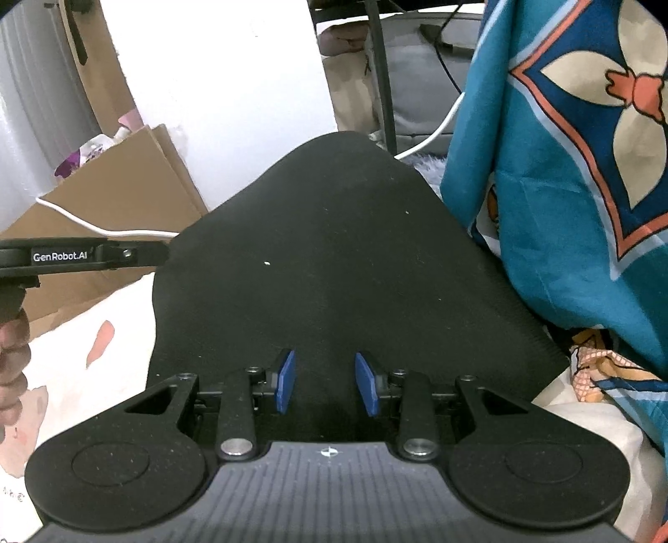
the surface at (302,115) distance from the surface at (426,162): 26.1 cm.
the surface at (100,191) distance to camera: 32.1 cm.
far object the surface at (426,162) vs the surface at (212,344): The surface at (426,162).
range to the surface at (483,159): 21.3 cm.
